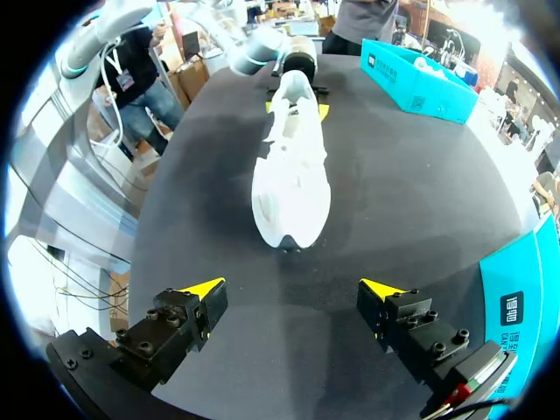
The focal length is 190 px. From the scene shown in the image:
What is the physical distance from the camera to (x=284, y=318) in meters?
0.203

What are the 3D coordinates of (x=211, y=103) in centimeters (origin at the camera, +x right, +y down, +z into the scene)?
(-25.5, -35.0, 45.9)

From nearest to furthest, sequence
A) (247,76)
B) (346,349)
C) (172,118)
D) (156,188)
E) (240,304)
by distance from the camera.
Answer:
(346,349)
(240,304)
(156,188)
(247,76)
(172,118)

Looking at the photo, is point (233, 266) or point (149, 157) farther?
point (149, 157)

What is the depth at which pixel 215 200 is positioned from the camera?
28.8cm

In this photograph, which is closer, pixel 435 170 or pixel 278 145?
pixel 278 145

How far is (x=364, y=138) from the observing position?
32.8cm

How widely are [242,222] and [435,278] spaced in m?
0.304

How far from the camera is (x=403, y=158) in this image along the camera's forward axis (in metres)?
0.301

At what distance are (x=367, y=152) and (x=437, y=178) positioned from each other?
6.09 inches

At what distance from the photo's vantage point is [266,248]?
0.806 feet

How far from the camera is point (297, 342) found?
187 millimetres

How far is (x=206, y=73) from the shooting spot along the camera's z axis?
128.8 cm

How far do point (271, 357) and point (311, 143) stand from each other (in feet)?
0.911

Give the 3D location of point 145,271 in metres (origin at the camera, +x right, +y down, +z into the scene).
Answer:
(-0.261, 0.100, 0.238)

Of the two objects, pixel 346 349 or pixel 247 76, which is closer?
pixel 346 349

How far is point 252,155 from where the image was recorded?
1.071 feet

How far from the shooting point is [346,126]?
1.140 feet

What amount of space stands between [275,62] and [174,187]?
698 mm

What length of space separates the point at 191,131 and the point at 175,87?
1.655 m

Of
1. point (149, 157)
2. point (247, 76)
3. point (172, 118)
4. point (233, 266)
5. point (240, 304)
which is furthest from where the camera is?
point (149, 157)

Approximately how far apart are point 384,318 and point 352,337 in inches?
6.17

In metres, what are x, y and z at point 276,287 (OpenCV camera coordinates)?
(-0.021, 0.092, 0.222)
